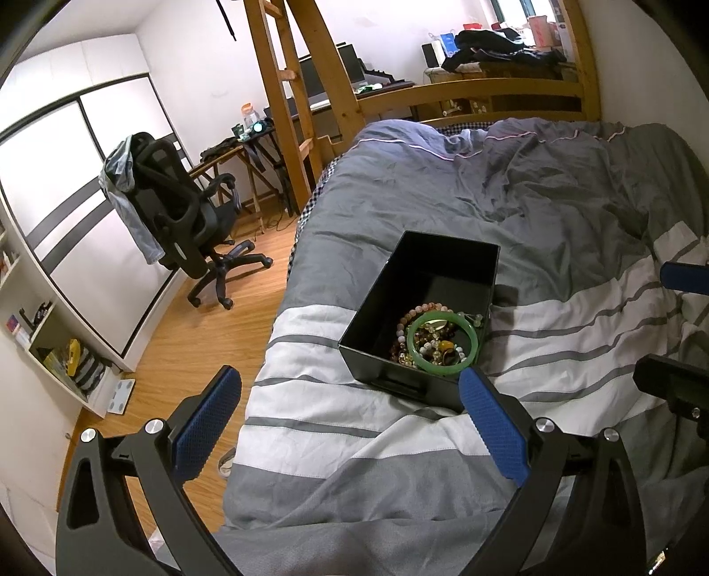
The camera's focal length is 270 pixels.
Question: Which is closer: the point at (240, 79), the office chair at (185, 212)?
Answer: office chair at (185, 212)

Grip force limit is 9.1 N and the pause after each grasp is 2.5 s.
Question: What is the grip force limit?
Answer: The grip force limit is 9.1 N.

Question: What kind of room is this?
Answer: It is a bedroom with a bed, a wardrobe and a desk area.

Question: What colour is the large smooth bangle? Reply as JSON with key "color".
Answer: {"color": "green"}

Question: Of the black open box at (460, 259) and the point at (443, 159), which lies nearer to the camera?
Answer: black open box at (460, 259)

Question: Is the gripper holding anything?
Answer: No, the gripper in the foreground is open and holding nothing.

